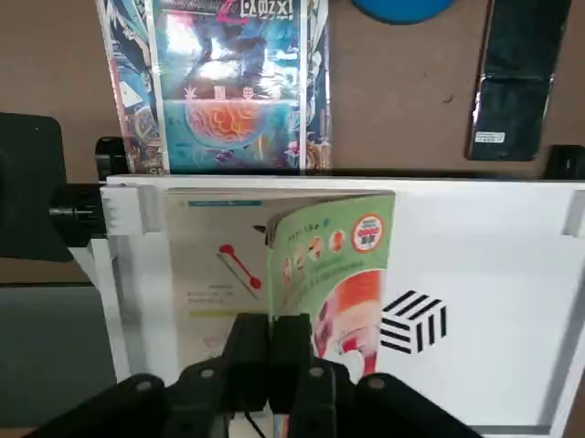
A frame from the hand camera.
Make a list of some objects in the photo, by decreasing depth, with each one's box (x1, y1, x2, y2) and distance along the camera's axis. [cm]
1. gray flat panel: [0, 287, 115, 428], 44.1 cm
2. black plastic bracket: [543, 145, 585, 181], 36.3 cm
3. black plastic package: [468, 0, 571, 162], 34.3 cm
4. black plastic bracket: [95, 137, 129, 183], 34.0 cm
5. blue plastic snack bag: [149, 0, 305, 173], 32.7 cm
6. white plastic tray: [104, 175, 585, 438], 29.4 cm
7. black plastic bracket: [49, 184, 106, 247], 25.1 cm

